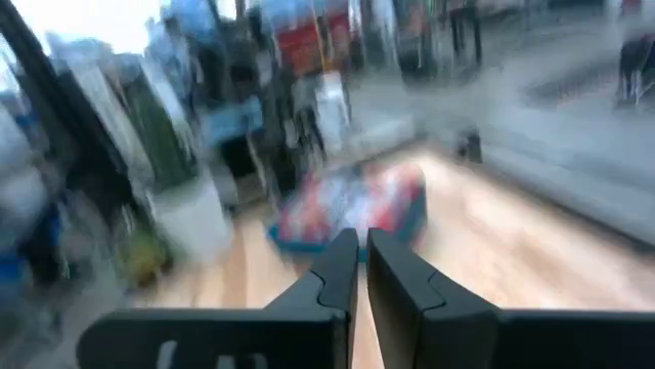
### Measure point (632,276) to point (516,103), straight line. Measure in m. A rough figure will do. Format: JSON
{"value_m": 3.6}

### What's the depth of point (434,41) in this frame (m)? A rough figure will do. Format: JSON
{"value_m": 4.6}

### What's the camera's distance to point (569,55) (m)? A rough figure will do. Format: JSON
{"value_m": 4.1}

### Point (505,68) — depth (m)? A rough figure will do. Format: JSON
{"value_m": 4.4}

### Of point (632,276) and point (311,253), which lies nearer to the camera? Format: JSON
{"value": "point (632,276)"}

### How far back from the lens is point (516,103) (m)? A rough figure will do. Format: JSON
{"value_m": 3.5}

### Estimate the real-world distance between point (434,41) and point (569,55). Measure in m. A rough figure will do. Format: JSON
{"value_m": 1.7}

